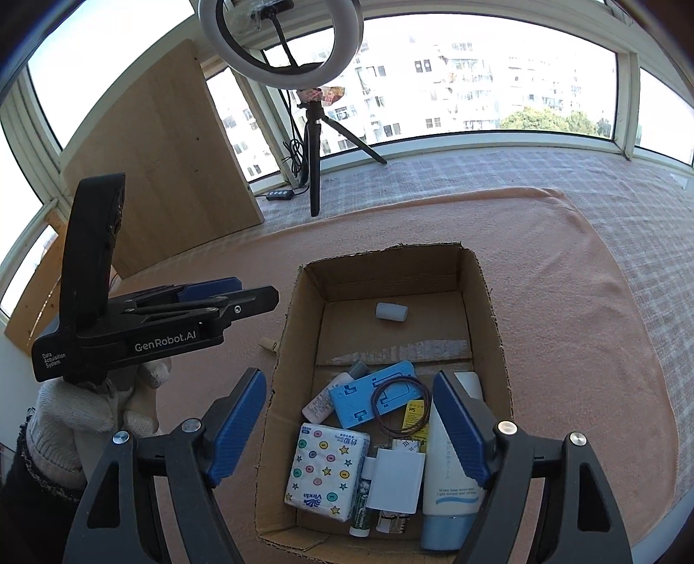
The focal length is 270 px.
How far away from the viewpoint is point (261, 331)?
31.7cm

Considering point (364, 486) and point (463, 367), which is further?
point (463, 367)

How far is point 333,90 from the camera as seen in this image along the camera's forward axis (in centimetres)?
32.6

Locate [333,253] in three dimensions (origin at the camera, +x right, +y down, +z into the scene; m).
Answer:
(-0.021, -0.066, 0.361)

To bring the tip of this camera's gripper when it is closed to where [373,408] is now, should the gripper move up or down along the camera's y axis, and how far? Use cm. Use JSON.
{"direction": "down", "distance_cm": 5.0}

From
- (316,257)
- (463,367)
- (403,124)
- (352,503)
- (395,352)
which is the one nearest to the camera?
(352,503)

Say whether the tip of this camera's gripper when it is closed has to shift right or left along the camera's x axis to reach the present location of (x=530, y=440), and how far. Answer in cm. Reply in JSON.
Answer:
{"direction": "right", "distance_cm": 5.5}

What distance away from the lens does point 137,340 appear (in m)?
0.097

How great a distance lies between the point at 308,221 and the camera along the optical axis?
0.428 metres

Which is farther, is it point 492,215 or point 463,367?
point 492,215

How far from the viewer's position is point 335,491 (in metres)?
0.161

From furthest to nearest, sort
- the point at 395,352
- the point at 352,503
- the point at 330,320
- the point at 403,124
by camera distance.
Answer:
the point at 403,124 → the point at 330,320 → the point at 395,352 → the point at 352,503

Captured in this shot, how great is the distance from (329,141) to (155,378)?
1.801ft

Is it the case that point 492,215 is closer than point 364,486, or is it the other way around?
point 364,486

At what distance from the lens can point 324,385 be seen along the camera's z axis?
24.9 centimetres

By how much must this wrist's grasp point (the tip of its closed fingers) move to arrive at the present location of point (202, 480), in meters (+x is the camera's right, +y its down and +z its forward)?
(-0.039, 0.010, -0.079)

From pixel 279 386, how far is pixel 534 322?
24.9 cm

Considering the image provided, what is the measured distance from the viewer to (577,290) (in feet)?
0.732

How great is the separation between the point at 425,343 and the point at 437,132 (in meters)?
0.477

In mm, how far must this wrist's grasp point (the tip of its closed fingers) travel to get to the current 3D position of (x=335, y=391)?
95

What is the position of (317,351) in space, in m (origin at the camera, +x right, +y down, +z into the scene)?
(-0.032, 0.051, 0.270)

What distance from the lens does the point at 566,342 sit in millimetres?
200

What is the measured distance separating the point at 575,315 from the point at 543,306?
42mm

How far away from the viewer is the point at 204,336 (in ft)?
0.407

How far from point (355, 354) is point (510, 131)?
59.3 cm

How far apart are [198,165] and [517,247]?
20.86 inches

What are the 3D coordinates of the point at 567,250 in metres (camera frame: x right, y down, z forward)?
(0.279, -0.066, 0.254)
